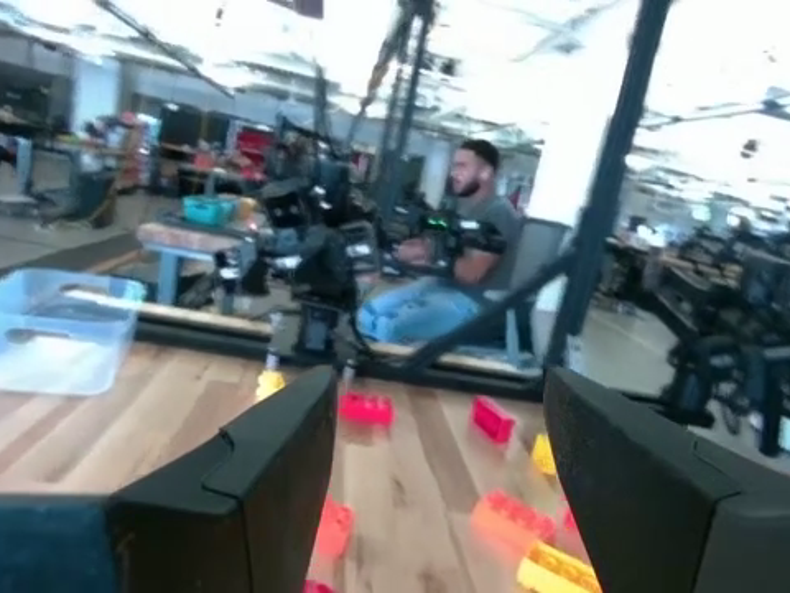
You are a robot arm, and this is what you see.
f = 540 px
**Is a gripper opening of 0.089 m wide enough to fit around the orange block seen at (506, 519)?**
yes

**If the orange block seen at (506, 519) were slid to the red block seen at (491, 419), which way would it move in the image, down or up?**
up

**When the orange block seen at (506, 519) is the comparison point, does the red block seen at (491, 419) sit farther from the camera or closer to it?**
farther

